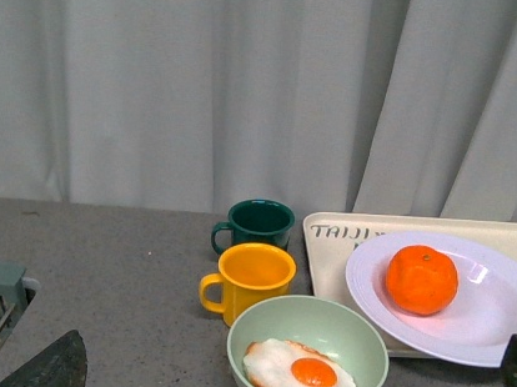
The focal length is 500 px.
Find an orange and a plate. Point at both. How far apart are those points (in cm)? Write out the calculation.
Orange: at (421, 281), depth ≈ 51.3 cm
Plate: at (501, 301), depth ≈ 56.7 cm
Gap across the image ≈ 11.5 cm
Depth gap = 56.7 − 51.3 = 5.4 cm
Total distance = √(gap across the image² + depth gap²) = √(11.5² + 5.4²) = 12.7 cm
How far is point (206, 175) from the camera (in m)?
0.68
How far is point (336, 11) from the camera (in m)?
0.55
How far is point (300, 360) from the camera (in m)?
0.45
